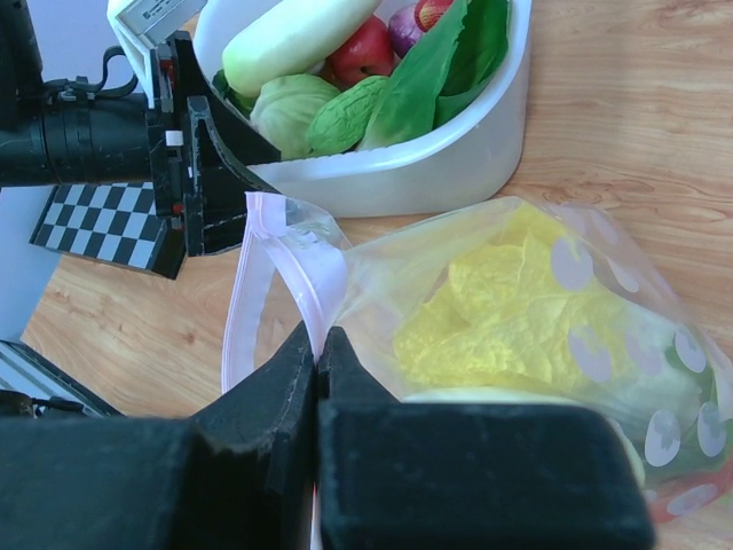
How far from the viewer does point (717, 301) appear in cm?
35.8

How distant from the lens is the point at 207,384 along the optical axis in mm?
534

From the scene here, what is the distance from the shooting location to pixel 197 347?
559mm

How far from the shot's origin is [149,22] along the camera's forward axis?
0.809 ft

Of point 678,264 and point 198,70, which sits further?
point 678,264

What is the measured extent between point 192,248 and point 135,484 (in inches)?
11.51

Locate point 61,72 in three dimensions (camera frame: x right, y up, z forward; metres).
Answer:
(-0.477, 0.316, 0.735)

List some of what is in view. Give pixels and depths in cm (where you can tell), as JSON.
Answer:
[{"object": "long white radish", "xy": [290, 40], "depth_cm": 46.7}, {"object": "pale pink zipper", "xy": [301, 269]}, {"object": "yellow cabbage", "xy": [485, 309]}]

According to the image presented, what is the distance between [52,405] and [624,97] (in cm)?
69.8

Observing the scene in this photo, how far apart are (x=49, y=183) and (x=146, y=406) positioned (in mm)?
353

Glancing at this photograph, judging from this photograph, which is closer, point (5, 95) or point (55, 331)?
point (5, 95)

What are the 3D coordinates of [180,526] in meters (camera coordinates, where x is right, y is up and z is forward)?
(-0.014, -0.019, 0.036)

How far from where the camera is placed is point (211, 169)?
28.4cm

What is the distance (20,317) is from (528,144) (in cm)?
80.0

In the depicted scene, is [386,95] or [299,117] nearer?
[386,95]

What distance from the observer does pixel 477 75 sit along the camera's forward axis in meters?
0.319

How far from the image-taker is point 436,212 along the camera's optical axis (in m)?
0.474

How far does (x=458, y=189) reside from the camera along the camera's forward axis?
42.1 cm
